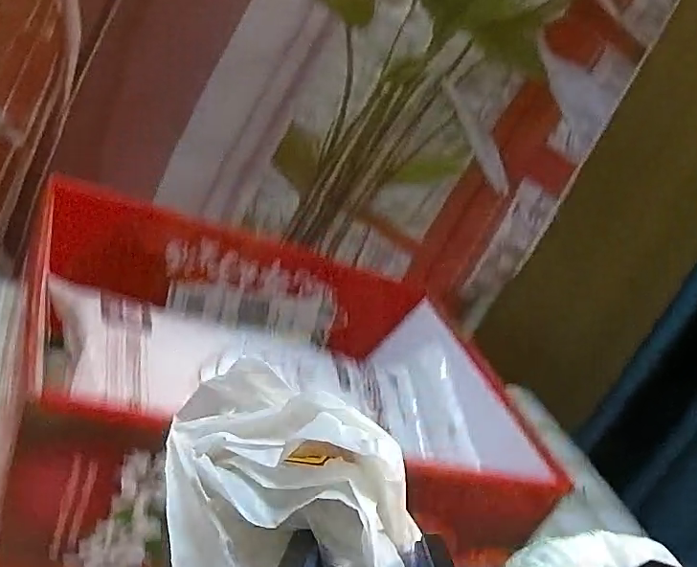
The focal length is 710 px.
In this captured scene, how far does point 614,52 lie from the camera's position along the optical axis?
0.679 m

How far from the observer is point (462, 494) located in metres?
0.330

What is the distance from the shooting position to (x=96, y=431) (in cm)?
24.8

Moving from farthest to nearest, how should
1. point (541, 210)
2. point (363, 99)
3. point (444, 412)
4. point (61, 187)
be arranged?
point (541, 210) → point (363, 99) → point (444, 412) → point (61, 187)

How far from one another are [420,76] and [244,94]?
0.558 ft

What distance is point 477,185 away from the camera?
732 millimetres

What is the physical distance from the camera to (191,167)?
0.652 metres

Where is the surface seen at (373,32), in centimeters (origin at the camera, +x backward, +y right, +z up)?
(-63.0, 2.2, 23.6)

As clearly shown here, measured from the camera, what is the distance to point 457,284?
0.769m

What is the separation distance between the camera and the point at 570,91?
694 mm

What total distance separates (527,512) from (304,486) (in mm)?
273

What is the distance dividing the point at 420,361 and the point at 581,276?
38.1 cm

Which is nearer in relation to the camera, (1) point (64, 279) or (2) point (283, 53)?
(1) point (64, 279)

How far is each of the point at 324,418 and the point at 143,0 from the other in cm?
52.9

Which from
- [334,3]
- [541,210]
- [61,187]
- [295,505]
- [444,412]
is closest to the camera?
[295,505]

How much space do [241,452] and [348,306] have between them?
0.406 m

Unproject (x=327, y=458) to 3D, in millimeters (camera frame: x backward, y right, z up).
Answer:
(-125, -4, -32)

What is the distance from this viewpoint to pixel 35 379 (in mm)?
241

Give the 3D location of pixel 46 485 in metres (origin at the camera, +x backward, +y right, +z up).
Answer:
(-0.250, -0.120, -0.076)

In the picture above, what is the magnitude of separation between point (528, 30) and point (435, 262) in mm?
269

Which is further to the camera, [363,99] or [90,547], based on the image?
[363,99]

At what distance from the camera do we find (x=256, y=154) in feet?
2.191

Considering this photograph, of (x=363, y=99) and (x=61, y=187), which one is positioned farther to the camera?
(x=363, y=99)
